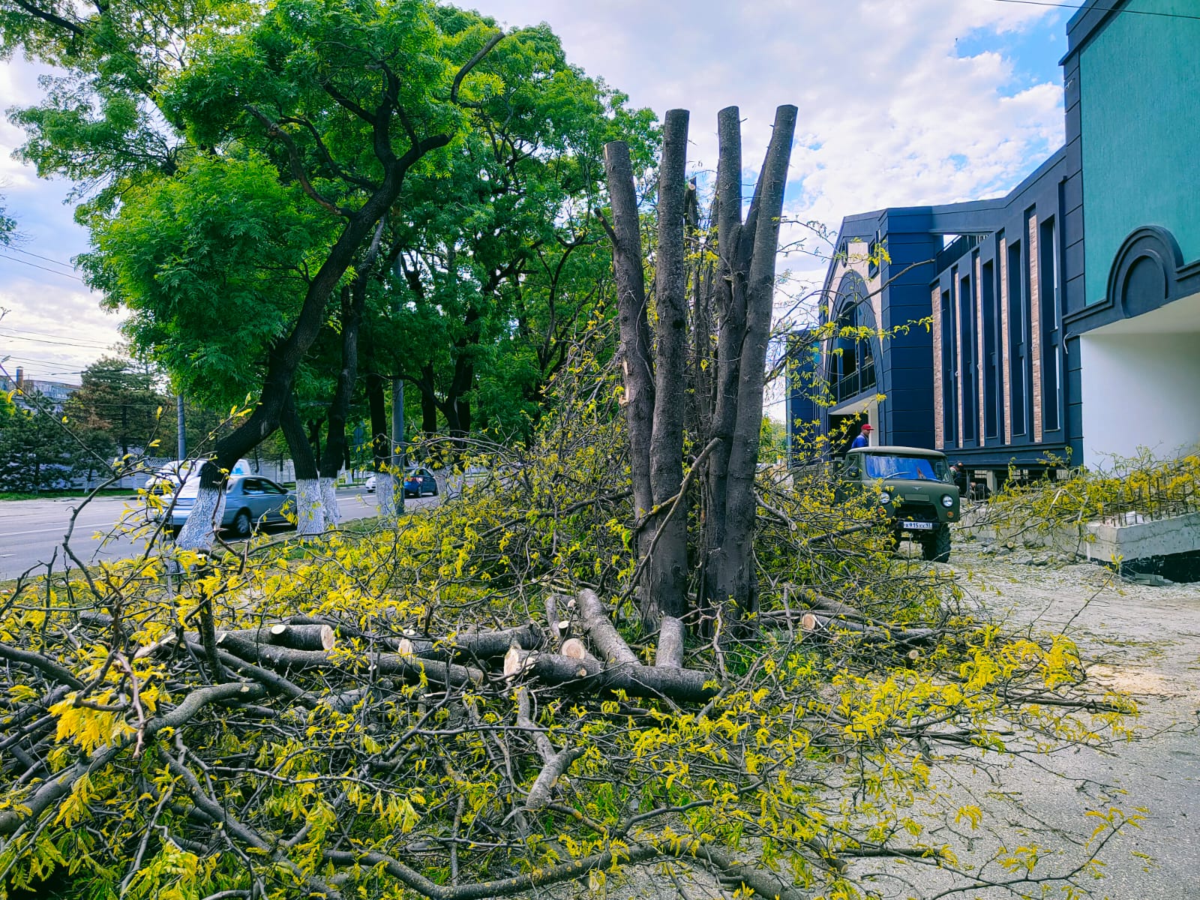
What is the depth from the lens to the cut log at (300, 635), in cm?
356.8
